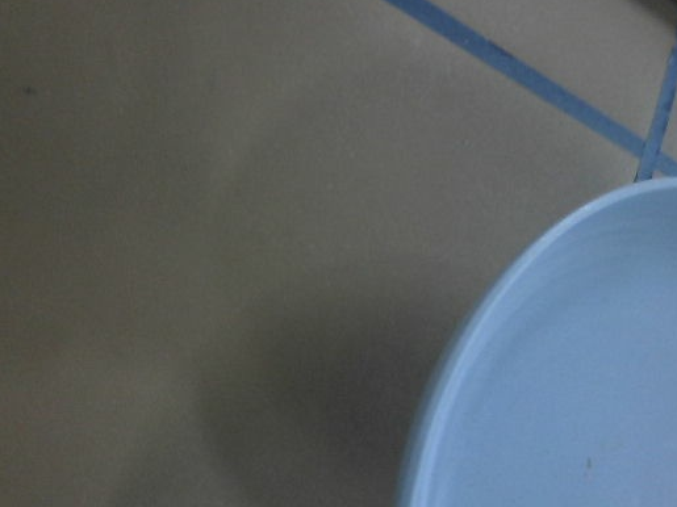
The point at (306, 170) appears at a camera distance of 215 millimetres.
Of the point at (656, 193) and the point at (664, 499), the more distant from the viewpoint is the point at (664, 499).
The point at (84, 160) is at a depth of 186 millimetres.
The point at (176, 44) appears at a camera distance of 196 millimetres.
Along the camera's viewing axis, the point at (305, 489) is 219 millimetres out.
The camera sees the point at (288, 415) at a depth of 215 millimetres.
